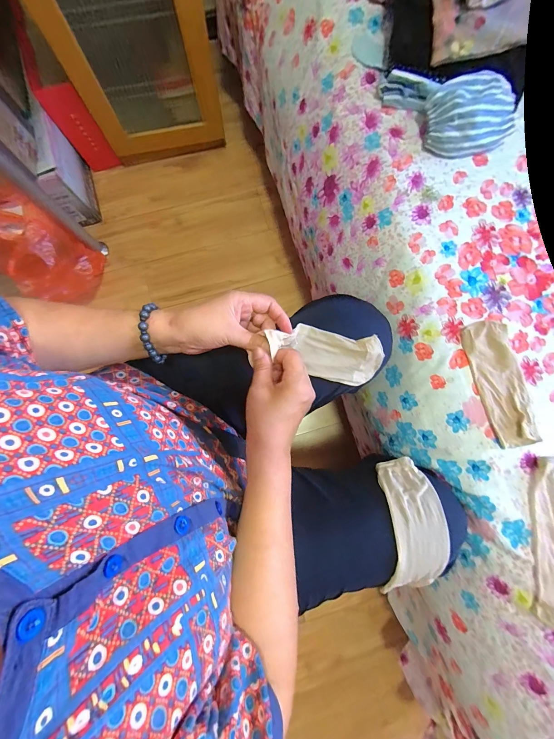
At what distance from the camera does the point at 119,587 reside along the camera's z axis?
7.50 inches

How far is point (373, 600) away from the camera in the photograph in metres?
0.843

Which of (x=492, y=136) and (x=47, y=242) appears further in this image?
(x=47, y=242)

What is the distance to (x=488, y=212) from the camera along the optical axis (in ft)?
1.442

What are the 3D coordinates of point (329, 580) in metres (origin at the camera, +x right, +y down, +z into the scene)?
(0.070, 0.281, 0.386)

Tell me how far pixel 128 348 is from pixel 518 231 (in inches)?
22.68

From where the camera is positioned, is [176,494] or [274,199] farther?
[274,199]

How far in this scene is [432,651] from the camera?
1.768 ft

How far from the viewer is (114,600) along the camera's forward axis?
7.30 inches

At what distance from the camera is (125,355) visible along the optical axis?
346 mm

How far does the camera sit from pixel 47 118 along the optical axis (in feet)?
2.712

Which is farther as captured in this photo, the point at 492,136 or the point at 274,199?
the point at 274,199

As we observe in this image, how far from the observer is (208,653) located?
8.40 inches

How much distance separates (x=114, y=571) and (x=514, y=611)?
52.2cm

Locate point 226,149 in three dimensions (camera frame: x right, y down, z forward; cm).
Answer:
(-16.4, -72.0, 94.7)

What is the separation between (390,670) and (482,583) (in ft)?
2.096

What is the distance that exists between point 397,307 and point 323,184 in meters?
0.279

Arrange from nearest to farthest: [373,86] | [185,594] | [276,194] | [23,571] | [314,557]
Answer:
[23,571] < [185,594] < [314,557] < [373,86] < [276,194]

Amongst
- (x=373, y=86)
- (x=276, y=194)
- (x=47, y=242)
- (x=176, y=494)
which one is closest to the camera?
(x=176, y=494)

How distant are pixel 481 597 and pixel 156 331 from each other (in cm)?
58.4

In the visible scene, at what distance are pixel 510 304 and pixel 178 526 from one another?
1.676ft

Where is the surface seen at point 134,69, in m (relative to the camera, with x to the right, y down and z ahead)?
(-0.348, -0.731, 0.706)

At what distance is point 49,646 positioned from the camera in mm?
149
